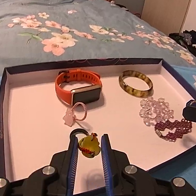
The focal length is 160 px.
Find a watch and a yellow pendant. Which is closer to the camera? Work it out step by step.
Watch: pixel (79, 90), depth ~ 19.9 cm
Yellow pendant: pixel (89, 146), depth ~ 12.8 cm
Compare the depths: 12.8 < 19.9
Closer: yellow pendant
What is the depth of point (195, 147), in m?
0.167
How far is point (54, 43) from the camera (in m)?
0.458
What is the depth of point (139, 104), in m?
0.233
